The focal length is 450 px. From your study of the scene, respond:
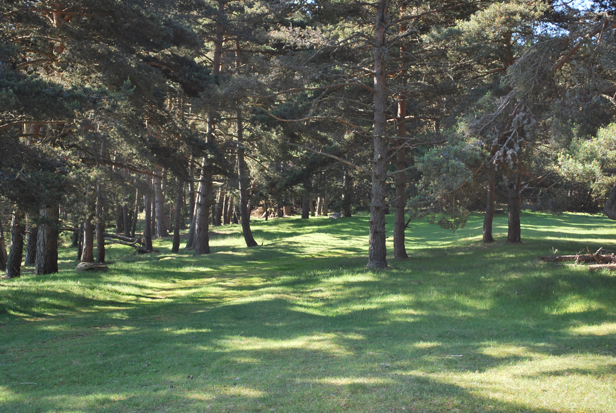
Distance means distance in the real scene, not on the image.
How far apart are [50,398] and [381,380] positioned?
140 inches

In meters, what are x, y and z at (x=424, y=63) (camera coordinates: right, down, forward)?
(3.53, -4.35, 13.73)

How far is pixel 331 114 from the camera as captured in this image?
53.3 feet

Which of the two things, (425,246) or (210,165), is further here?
(425,246)

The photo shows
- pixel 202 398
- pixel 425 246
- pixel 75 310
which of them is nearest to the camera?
pixel 202 398

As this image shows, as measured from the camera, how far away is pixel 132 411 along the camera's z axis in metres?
4.38

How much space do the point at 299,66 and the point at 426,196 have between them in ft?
17.1

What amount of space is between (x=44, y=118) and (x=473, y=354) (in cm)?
902

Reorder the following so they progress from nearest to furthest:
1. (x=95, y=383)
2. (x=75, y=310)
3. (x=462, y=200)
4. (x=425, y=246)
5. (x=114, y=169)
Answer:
(x=95, y=383), (x=75, y=310), (x=462, y=200), (x=114, y=169), (x=425, y=246)

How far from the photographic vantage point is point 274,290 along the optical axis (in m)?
13.0

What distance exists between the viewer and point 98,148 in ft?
44.6

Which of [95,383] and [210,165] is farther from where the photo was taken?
[210,165]

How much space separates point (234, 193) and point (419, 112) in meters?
13.2

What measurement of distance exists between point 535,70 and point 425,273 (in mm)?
6453

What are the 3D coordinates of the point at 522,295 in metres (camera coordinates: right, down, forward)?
(4.63, 1.92, 9.77)

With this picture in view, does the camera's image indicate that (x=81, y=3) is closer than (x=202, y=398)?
No

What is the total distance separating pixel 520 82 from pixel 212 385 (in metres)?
8.62

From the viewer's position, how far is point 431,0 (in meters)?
14.3

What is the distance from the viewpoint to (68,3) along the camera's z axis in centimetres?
1284

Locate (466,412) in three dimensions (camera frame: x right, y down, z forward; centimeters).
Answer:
(144, 187, 410)

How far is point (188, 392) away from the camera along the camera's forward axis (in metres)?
4.96

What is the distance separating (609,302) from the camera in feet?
28.5

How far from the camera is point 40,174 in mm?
9109
